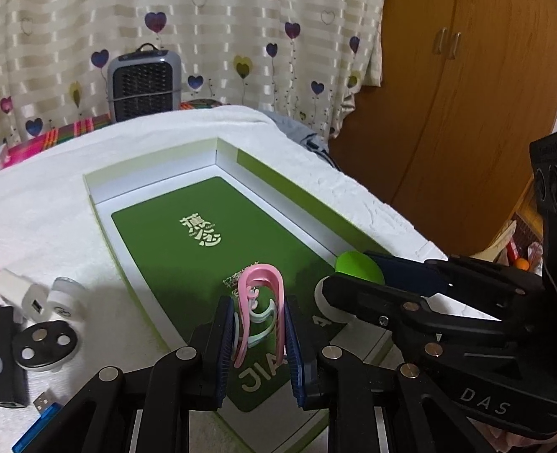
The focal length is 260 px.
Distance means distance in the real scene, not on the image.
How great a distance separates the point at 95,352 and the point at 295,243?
0.539ft

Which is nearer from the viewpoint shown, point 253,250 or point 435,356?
point 435,356

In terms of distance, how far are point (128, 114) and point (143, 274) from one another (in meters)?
0.29

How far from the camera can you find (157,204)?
0.678 feet

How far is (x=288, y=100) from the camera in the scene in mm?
876

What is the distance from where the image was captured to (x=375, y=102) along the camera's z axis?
83.0 cm

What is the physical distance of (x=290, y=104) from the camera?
0.89m

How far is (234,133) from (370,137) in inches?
28.74

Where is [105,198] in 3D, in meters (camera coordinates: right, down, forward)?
(-0.153, -0.027, 0.191)

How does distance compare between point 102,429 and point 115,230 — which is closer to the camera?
point 102,429

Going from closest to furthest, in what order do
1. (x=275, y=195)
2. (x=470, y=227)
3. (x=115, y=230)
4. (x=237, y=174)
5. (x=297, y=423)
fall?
1. (x=297, y=423)
2. (x=115, y=230)
3. (x=275, y=195)
4. (x=237, y=174)
5. (x=470, y=227)

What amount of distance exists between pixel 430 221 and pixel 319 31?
745 millimetres

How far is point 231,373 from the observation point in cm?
12.0

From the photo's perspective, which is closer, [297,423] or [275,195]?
[297,423]

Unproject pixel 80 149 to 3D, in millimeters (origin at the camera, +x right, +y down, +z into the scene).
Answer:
(-257, -106, 255)

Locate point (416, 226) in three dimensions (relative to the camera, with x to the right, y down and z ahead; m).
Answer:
(0.516, -0.003, 0.867)

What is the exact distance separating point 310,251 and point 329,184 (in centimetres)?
11.7

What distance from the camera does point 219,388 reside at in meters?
0.06

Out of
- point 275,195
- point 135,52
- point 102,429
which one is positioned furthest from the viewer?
point 135,52

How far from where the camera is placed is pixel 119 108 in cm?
30.5

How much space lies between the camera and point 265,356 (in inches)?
5.18

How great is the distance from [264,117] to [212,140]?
17.1cm

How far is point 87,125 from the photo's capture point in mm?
363
